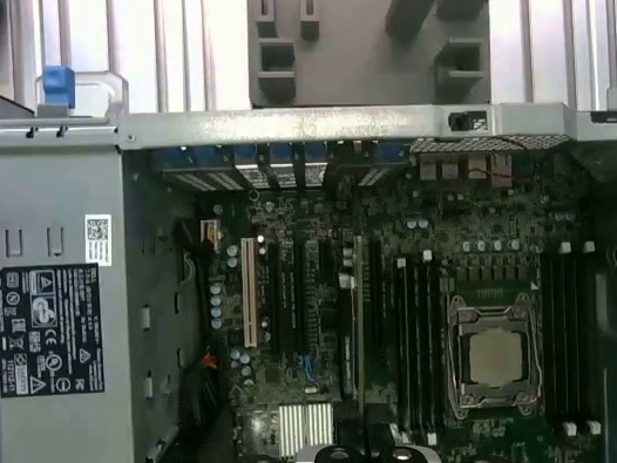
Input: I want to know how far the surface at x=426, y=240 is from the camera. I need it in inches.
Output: 14.8
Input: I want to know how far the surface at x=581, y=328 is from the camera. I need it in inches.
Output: 14.7
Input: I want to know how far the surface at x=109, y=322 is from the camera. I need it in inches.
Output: 9.2
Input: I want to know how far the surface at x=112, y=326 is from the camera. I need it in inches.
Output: 9.2
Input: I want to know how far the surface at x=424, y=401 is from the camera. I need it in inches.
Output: 14.6
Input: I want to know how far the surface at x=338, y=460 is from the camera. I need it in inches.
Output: 4.2
